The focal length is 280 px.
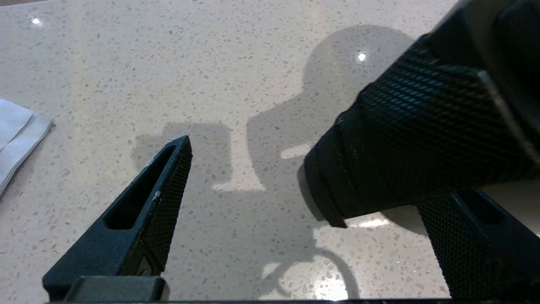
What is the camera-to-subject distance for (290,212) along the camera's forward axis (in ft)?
0.714

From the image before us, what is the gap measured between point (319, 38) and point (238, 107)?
0.349ft

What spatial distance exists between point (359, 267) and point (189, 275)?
12.9 cm

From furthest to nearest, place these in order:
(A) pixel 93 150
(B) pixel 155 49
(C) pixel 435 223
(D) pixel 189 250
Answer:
(B) pixel 155 49, (A) pixel 93 150, (D) pixel 189 250, (C) pixel 435 223

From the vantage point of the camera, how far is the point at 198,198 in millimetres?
219

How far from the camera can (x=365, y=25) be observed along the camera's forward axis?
269mm

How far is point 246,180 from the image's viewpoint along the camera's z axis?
0.224 metres

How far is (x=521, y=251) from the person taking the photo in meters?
0.071

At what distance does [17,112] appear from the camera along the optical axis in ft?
0.763

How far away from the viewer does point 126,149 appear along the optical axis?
9.05 inches

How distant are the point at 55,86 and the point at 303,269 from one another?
0.268m

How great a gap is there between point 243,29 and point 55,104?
183 millimetres

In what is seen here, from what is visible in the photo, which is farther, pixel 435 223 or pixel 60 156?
pixel 60 156

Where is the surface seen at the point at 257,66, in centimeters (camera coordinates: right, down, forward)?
(-1.1, -8.1, 25.5)

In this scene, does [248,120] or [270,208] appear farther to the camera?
[248,120]

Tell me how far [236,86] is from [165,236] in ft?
0.588

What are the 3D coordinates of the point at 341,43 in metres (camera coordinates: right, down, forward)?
(0.070, -0.107, 0.263)

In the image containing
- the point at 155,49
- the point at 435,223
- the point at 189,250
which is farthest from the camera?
the point at 155,49

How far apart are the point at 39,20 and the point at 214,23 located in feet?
0.559

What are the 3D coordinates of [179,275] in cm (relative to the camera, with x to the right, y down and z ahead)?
(-6.7, 9.1, 20.3)

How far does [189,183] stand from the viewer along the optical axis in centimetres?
22.3

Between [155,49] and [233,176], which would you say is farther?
[155,49]

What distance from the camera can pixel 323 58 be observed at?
0.258 m
